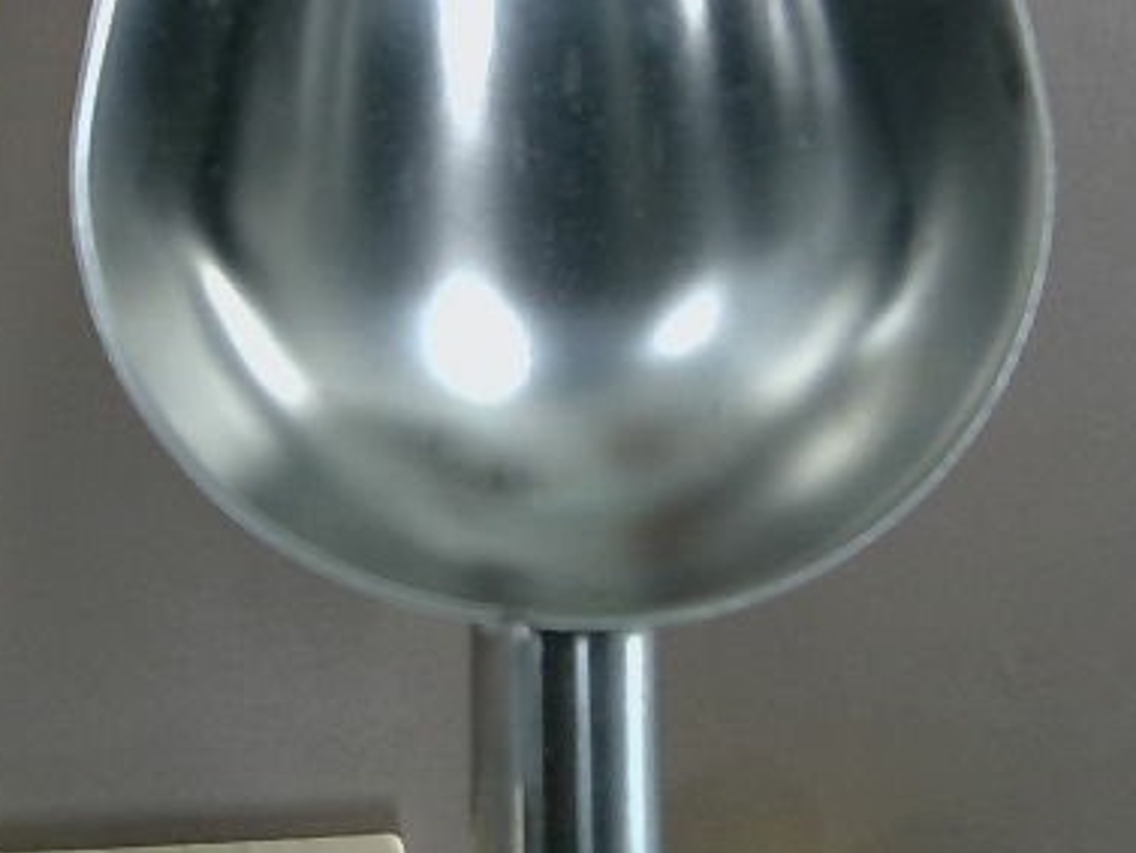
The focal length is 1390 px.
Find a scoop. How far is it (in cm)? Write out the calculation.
Location: (561, 173)
Edges: (76, 241), (1047, 241)
Size in the image = 1047 - 76 = 971 px
Real size ≈ 9.4 cm
Depth = focal length × real size / size in the image = 1390 × 9.4 / 971 = 13.5 cm
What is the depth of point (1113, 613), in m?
0.405
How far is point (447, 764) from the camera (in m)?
0.380
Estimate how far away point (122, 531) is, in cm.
35.2
